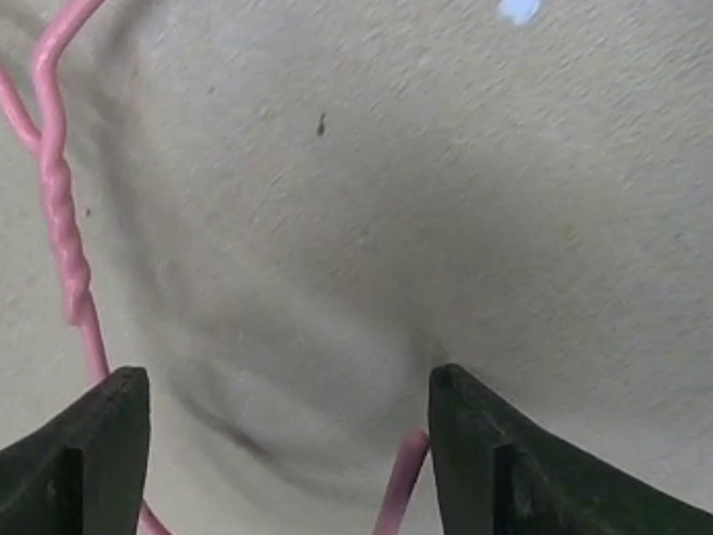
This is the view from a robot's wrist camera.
Is point <40, 413> set back farther from the camera than point <614, 432>? True or false?
Answer: true
What distance is point <152, 287> from the camera at?
Answer: 16 cm
the depth at point <328, 40>?
Answer: 13 cm
How far into the scene is point <21, 181>, counting from the camera?
Answer: 15 cm
Say which is nearer to the lens: point <488, 9> or point <374, 260>.
Answer: point <488, 9>
